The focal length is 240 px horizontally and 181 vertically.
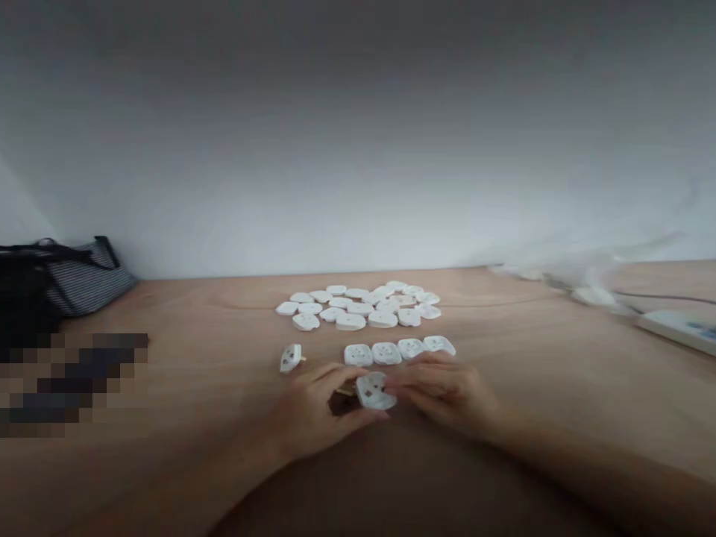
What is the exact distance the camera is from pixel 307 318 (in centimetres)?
42.9

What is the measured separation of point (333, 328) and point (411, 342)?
131mm

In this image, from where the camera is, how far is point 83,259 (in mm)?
485

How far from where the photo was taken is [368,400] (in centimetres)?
24.9

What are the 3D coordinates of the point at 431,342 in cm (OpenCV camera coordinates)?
(11.1, 15.1, 37.3)

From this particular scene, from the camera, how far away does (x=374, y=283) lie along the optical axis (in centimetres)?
58.3

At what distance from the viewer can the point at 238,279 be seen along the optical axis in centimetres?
63.1

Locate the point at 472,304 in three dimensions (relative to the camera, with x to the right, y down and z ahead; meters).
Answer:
(0.225, 0.095, 0.490)

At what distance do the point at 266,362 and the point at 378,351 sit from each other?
0.538ft

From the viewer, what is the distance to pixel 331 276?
2.077ft

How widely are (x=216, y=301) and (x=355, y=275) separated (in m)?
0.335

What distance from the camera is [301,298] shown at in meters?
0.512

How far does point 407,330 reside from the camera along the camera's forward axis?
15.95 inches

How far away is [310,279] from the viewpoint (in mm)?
624

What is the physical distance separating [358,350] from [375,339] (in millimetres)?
42

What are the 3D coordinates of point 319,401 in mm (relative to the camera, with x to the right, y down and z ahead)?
(-35, 163, 218)
